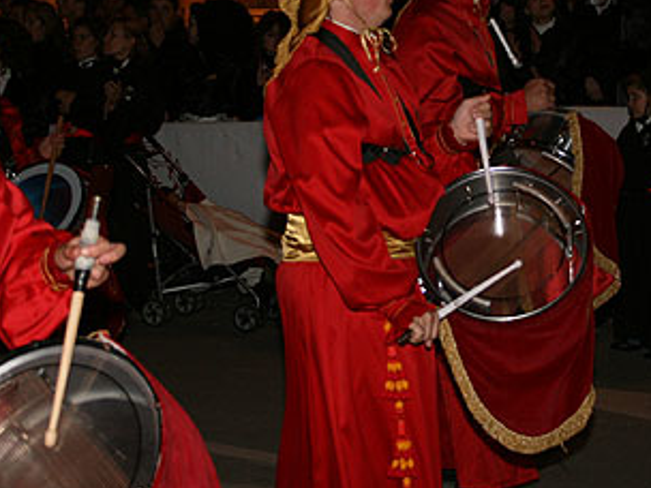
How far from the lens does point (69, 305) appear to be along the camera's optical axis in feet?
12.0

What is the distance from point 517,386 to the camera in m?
5.98

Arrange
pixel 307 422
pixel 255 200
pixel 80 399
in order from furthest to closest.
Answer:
pixel 255 200
pixel 307 422
pixel 80 399

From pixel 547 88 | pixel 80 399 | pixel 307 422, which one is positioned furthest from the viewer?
pixel 547 88

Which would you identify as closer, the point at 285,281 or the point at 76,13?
the point at 285,281

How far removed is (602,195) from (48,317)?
180 inches

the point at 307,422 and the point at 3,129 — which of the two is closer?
the point at 307,422

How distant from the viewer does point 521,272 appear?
4.82 meters

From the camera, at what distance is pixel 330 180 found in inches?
175

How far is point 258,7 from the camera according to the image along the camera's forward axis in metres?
24.4

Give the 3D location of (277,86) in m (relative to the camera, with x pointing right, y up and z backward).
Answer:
(-0.15, 0.49, -4.74)

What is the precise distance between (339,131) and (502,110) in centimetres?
214

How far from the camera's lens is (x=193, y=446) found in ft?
11.6

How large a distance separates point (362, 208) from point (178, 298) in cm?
708

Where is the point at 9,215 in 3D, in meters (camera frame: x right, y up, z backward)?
(-0.78, 0.07, -3.79)

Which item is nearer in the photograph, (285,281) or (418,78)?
(285,281)

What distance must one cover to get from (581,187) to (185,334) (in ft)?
13.0

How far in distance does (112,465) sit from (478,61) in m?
3.96

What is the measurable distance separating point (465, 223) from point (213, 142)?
7.27 meters

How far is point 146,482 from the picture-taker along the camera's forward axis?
3.34 metres

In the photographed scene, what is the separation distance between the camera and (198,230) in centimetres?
1071

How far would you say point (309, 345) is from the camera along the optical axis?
4704mm

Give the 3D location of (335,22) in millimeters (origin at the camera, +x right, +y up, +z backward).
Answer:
(30, 698, -4778)
